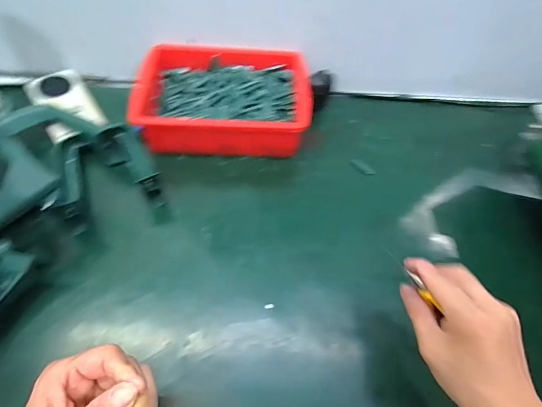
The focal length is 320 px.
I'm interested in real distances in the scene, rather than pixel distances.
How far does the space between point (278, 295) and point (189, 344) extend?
0.11 m

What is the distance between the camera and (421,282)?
0.28 meters

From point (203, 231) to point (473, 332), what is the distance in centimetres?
30.9

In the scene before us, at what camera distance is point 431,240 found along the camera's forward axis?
42.4cm

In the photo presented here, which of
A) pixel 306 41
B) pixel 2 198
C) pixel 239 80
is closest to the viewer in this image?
pixel 2 198

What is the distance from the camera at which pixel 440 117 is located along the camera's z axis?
548mm

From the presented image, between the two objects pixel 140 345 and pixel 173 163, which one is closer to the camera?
pixel 140 345

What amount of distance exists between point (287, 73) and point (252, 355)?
436 millimetres

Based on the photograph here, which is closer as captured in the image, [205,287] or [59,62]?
[205,287]

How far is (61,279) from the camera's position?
1.242ft

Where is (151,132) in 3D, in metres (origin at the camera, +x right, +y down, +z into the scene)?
(-0.176, -0.104, 0.474)

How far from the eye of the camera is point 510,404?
8.84 inches

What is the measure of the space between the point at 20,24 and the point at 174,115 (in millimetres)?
292

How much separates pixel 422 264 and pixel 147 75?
0.44 meters

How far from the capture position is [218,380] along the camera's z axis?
0.33 metres

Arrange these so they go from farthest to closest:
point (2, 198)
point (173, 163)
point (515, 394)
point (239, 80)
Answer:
point (239, 80), point (173, 163), point (2, 198), point (515, 394)

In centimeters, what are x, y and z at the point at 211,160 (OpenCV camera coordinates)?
(-9.1, -6.5, 49.3)

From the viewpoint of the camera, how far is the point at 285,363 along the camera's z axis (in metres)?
0.34

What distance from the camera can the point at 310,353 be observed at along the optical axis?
1.144ft

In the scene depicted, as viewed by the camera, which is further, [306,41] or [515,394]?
[306,41]

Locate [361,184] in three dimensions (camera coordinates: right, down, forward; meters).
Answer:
(0.135, -0.028, 0.482)

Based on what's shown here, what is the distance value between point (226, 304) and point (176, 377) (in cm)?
8.8

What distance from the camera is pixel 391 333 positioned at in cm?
36.1
